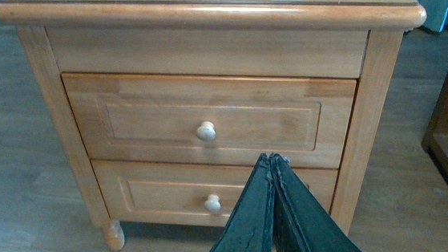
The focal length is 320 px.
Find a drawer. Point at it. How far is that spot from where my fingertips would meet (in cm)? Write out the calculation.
Where the fingertips would meet: pixel (261, 161), depth ≈ 10.0 cm
Drawer: pixel (131, 117), depth ≈ 43.3 cm
Forward = object depth - fingertip depth = 43.3 - 10.0 = 33.3 cm
Right of the fingertips ≈ -14.9 cm
Down from the fingertips ≈ 1.5 cm
Straight-line distance = √(forward² + right² + down²) = √(33.3² + (-14.9)² + 1.5²) = 36.5 cm
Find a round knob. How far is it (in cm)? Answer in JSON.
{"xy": [206, 133], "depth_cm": 41.2}
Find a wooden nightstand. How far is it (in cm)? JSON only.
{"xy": [183, 66], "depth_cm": 39.0}
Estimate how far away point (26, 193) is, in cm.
74.9
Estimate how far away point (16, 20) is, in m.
0.360
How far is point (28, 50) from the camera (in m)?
0.393
